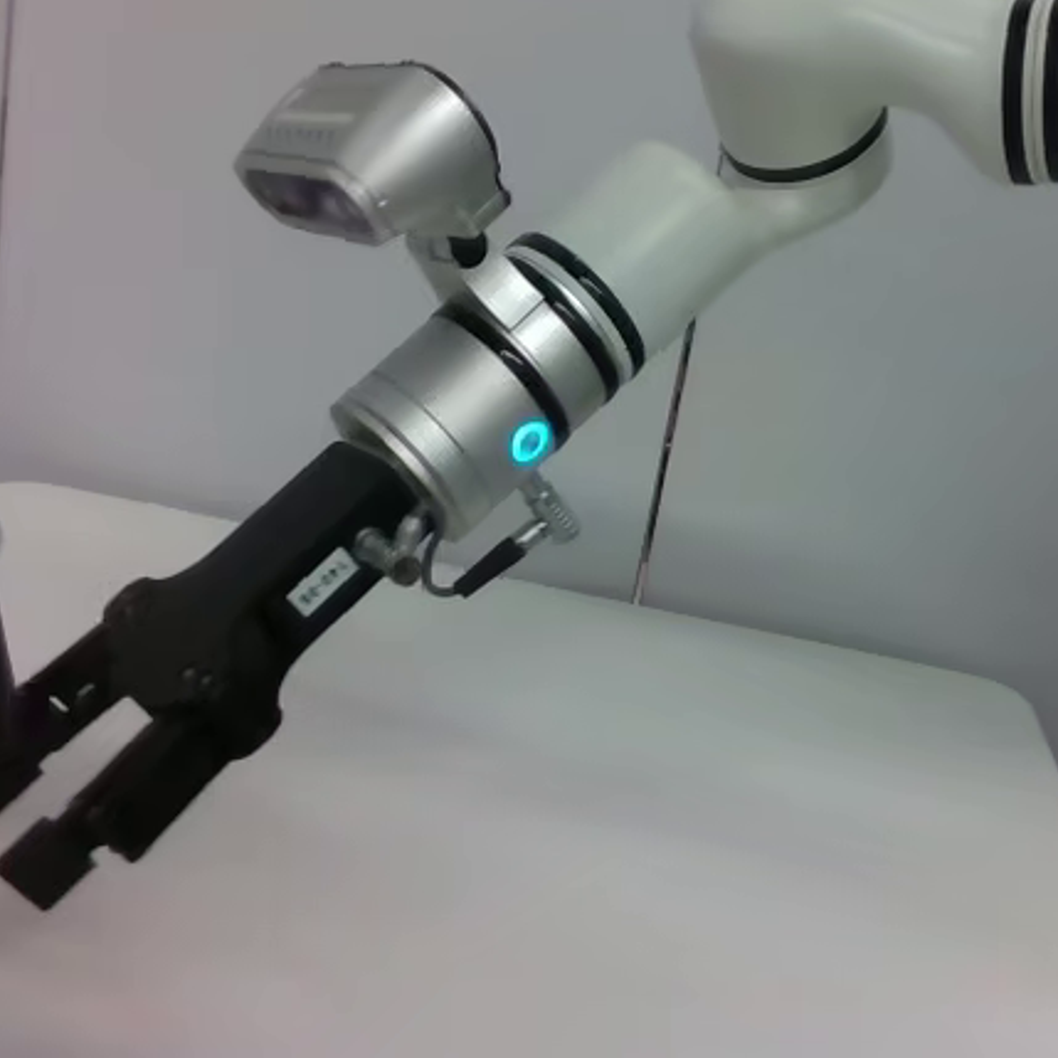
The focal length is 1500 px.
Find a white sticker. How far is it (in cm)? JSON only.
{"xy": [339, 565], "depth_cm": 45.7}
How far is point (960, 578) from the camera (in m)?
0.820
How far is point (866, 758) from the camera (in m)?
0.694
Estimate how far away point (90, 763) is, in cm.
56.7
